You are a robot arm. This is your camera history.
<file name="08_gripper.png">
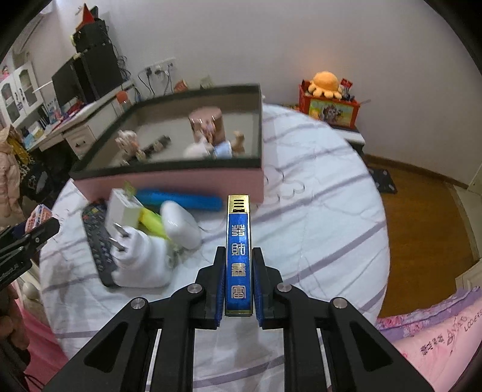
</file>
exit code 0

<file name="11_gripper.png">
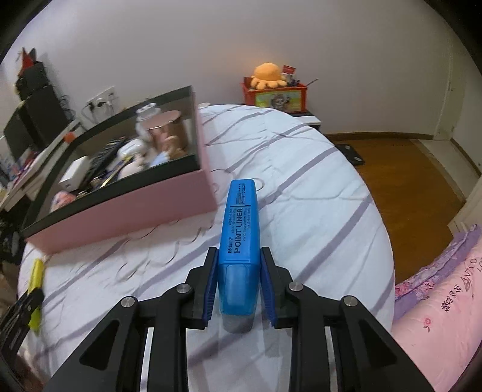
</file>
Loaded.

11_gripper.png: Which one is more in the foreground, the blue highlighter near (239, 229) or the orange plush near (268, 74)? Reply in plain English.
The blue highlighter sits closer.
